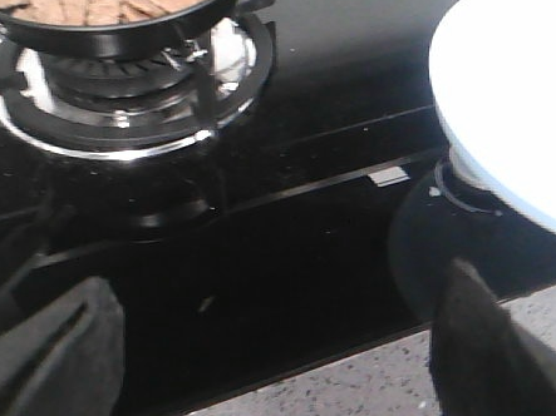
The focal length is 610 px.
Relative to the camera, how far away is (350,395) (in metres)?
0.272

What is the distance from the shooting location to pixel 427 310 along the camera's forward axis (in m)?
0.295

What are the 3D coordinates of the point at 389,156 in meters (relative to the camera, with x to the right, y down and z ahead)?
(0.066, -0.031, 0.362)

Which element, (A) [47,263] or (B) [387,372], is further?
(A) [47,263]

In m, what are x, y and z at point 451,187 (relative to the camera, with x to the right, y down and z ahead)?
(0.098, -0.012, 0.345)

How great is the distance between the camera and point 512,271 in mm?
309

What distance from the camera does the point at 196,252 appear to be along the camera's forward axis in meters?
0.318

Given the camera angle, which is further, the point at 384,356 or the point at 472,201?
the point at 472,201

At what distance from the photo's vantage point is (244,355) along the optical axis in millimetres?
282

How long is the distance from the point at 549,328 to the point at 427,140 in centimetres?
13.1

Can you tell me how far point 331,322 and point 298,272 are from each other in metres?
0.032

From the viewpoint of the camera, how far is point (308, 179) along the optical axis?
0.350 meters

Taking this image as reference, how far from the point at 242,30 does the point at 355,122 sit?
11.6 centimetres

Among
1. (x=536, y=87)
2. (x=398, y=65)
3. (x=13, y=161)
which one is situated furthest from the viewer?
(x=398, y=65)

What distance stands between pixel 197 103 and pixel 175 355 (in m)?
0.148

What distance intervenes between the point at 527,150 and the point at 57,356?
24.3 cm

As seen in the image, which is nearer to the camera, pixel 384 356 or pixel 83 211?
pixel 384 356

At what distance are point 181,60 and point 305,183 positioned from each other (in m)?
0.097

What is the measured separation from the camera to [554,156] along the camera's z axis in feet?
0.906

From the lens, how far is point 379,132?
374mm

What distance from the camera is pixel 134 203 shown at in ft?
1.113

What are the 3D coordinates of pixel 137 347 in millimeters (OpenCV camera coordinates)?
(-64, 63, 284)

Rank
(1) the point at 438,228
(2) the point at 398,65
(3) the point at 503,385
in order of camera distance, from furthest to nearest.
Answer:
(2) the point at 398,65 → (1) the point at 438,228 → (3) the point at 503,385
